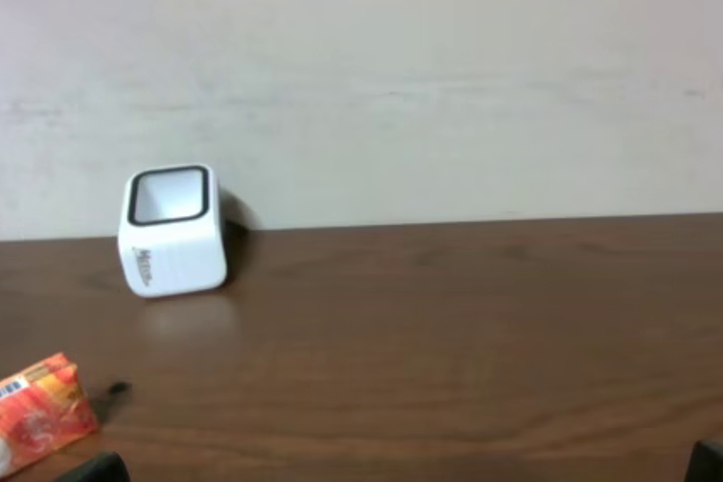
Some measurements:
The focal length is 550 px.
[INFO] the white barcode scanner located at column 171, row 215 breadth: 9cm
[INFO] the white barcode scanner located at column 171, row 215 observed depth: 50cm
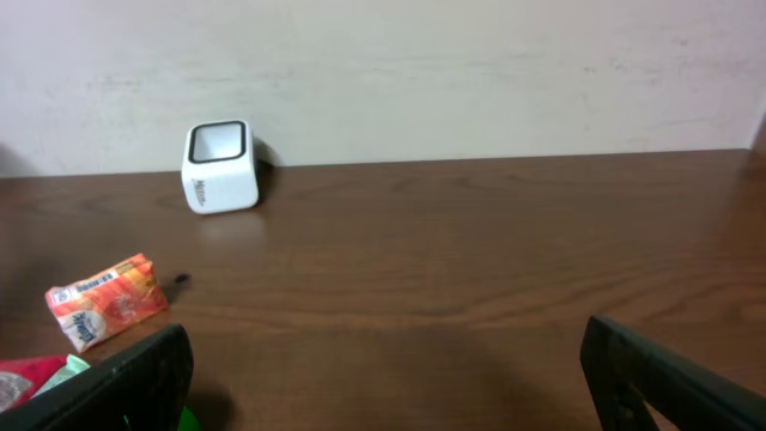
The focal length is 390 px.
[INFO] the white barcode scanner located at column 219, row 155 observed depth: 50cm
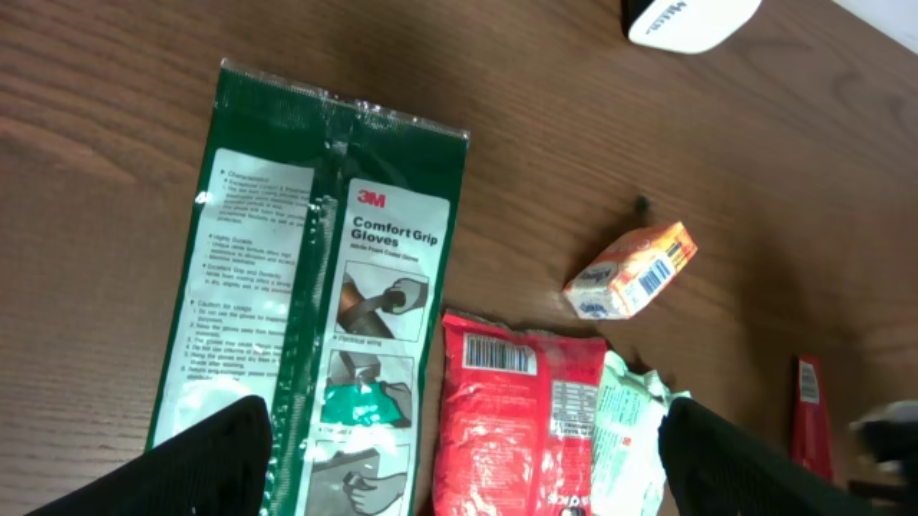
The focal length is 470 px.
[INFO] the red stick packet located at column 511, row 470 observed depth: 26cm
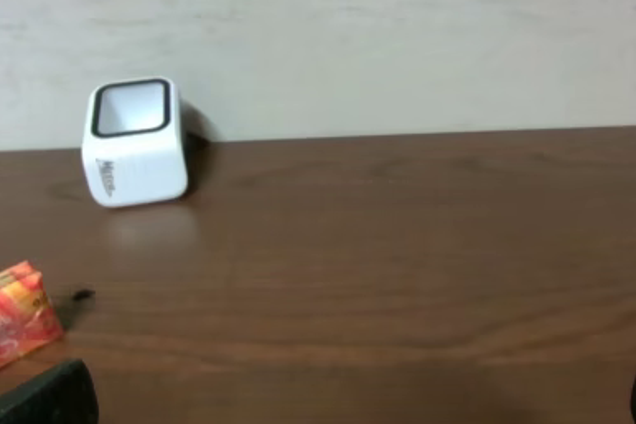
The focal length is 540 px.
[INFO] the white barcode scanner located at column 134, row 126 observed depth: 50cm
